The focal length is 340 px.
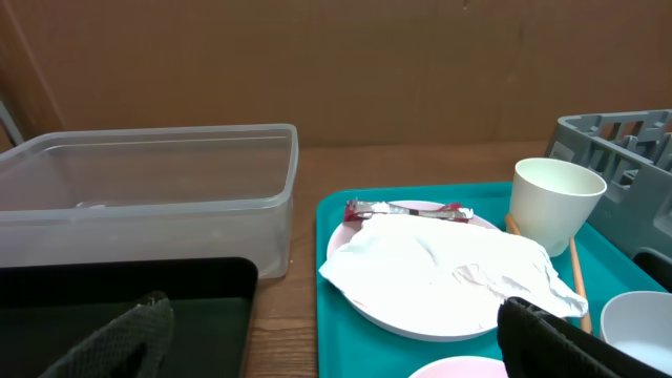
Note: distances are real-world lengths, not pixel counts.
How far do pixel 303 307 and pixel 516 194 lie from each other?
23.4cm

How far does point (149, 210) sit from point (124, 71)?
0.40m

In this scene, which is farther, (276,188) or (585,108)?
(585,108)

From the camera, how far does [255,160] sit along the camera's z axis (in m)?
0.44

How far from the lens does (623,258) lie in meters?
0.33

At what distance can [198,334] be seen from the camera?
0.28 metres

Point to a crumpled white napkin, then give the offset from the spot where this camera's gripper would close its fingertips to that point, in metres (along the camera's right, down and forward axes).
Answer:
(441, 261), offset (0.092, 0.029, 0.200)

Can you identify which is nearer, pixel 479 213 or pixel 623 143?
pixel 479 213

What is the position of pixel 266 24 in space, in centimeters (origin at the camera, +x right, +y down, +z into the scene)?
(-10.7, -25.0, 51.4)

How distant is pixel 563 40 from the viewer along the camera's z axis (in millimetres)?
539

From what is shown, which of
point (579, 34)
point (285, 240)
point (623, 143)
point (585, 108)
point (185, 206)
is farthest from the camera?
point (585, 108)

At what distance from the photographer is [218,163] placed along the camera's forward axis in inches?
17.43

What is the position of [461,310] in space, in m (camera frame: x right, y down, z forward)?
(0.101, 0.098, 0.276)

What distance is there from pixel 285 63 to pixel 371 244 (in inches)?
14.51

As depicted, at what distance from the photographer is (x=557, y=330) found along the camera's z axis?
73mm

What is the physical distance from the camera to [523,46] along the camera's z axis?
54.2cm

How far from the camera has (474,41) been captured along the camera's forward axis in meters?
0.54

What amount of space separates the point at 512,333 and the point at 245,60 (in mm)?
549
